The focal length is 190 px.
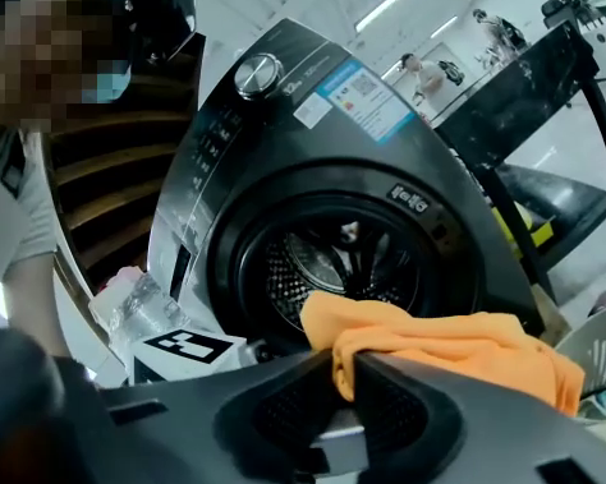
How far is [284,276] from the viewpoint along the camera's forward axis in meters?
0.705

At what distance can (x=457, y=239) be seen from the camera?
21.5cm

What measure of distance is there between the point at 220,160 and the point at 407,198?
262 mm

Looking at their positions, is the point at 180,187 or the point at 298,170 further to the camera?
the point at 180,187

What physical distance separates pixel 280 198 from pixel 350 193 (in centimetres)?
9.7

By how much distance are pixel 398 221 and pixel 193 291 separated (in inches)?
15.64

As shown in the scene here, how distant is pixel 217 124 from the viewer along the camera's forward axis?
25.3 cm

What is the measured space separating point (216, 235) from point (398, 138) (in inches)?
11.64

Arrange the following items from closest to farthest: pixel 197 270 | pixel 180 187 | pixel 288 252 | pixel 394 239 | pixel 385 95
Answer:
pixel 385 95 < pixel 394 239 < pixel 180 187 < pixel 197 270 < pixel 288 252

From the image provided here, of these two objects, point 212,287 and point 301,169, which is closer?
point 301,169

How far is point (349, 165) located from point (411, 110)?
0.346ft

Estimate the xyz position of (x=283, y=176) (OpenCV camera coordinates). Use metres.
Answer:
(-0.028, -0.086, 0.255)

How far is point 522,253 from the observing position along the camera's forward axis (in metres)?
0.315

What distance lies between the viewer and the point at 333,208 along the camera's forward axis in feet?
0.850

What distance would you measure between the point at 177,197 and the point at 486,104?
1.922 feet

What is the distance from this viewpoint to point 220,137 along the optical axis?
0.842 ft

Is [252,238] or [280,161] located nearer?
[280,161]

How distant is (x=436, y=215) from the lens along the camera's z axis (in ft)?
0.709

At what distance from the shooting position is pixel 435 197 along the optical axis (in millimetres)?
207

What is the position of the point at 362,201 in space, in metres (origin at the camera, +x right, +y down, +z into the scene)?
(0.077, -0.055, 0.243)

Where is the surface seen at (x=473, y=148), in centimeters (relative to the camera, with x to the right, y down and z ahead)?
(32.3, -19.7, 26.6)

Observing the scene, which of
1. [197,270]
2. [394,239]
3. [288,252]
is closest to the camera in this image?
[394,239]

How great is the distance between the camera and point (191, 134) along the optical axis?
269mm
